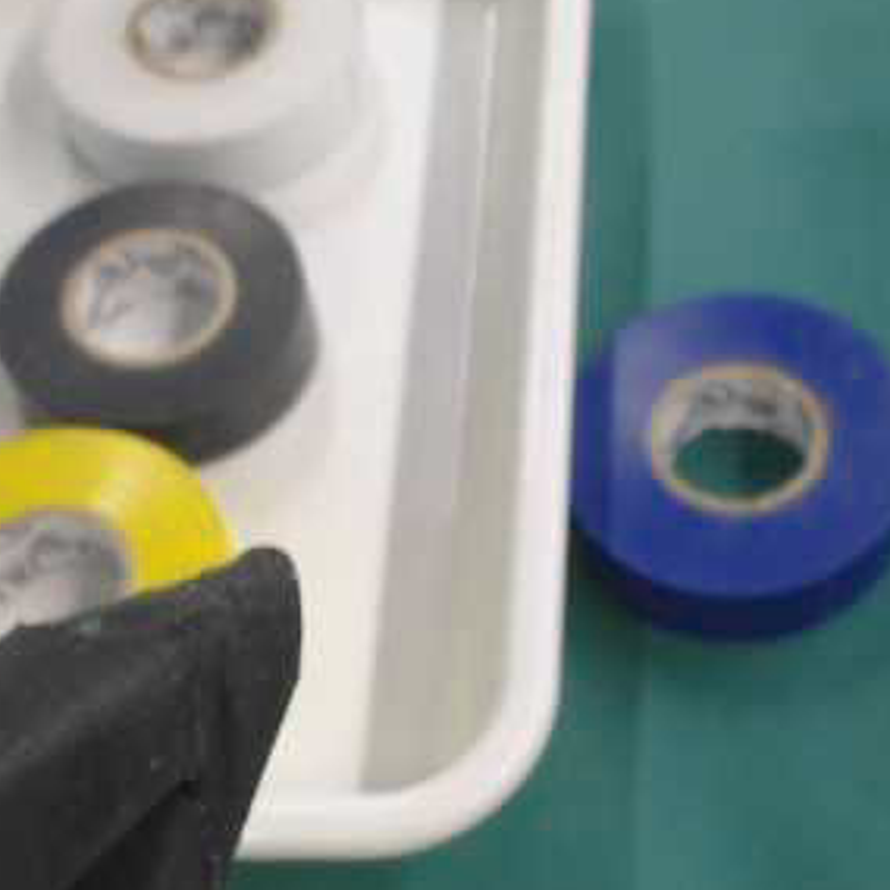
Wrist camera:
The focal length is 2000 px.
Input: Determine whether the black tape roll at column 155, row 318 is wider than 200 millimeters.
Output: no
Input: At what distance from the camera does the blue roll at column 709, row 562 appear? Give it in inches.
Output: 15.3 inches
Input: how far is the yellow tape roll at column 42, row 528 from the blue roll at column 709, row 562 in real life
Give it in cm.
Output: 13.5 centimeters
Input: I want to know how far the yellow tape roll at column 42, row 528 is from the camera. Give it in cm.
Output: 40.2 centimeters
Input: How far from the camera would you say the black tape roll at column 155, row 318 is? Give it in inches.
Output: 17.6 inches
